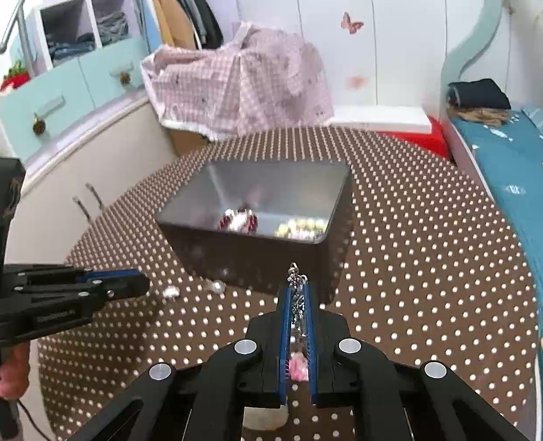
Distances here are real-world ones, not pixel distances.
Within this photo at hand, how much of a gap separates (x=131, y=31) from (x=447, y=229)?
141.8 cm

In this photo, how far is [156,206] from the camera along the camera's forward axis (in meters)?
0.37

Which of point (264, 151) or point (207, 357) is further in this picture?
point (264, 151)

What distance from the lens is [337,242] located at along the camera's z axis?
18.5cm

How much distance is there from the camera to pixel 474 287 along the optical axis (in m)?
0.17

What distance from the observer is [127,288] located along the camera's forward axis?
0.619ft

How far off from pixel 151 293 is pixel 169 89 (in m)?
0.96

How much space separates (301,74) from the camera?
1116mm

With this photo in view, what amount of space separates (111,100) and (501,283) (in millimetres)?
1246

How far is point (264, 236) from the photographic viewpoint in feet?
0.55

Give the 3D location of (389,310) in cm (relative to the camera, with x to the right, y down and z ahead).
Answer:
(8.6, 6.6, 17.8)

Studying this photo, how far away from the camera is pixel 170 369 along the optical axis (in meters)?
0.07

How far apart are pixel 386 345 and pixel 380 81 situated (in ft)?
5.07

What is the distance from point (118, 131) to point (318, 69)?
99.9 cm

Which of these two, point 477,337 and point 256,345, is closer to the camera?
point 256,345

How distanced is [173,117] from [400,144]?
919 millimetres

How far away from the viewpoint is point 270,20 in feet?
4.10

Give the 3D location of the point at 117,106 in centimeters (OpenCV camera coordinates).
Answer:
(-64.8, -47.1, 93.0)

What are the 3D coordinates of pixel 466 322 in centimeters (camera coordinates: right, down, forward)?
(14.0, 7.4, 15.0)

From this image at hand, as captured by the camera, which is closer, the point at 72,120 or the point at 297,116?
the point at 72,120

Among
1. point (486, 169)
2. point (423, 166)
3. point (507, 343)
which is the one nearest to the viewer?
point (507, 343)

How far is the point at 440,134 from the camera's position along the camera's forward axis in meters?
1.14

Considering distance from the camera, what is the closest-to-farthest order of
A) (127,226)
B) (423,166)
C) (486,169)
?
(423,166) → (127,226) → (486,169)
